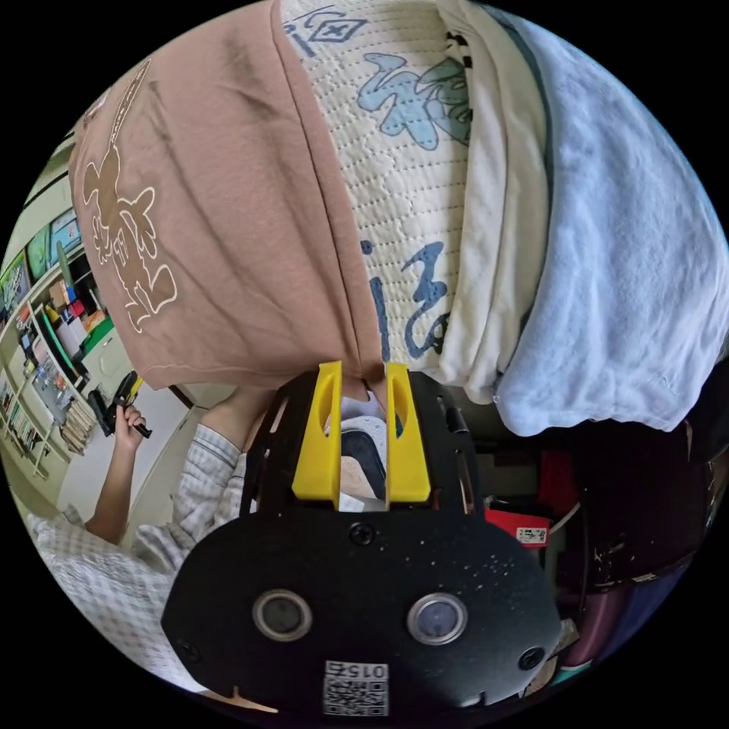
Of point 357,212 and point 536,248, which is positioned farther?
point 357,212

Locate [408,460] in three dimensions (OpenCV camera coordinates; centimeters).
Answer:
(1.5, 3.0, 6.8)

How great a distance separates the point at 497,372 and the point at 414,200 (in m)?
0.120

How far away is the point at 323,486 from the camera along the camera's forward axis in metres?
0.061

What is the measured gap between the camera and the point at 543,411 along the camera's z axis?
0.126m

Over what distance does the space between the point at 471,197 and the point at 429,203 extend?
23mm

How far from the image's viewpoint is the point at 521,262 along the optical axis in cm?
8.0

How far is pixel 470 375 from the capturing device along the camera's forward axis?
5.71 inches

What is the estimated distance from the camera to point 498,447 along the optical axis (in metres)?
0.911

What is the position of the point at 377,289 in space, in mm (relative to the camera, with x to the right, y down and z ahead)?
(7, -54, 136)

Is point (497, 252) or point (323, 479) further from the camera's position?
point (497, 252)

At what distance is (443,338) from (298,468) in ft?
0.395

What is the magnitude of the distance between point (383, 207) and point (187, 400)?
2838mm

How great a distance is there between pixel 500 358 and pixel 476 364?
1.7 cm

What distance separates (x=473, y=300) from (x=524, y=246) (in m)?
0.041

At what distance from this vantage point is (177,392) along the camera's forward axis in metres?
1.850

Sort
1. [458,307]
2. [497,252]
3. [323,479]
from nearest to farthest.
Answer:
1. [323,479]
2. [497,252]
3. [458,307]

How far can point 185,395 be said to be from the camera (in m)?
1.924

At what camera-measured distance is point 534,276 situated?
80 mm

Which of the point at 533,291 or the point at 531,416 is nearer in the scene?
the point at 533,291

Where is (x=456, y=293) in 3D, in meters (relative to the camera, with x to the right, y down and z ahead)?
(0.053, -0.046, 0.114)

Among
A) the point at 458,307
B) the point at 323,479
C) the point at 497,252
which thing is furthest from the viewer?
the point at 458,307

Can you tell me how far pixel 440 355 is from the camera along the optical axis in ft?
0.503
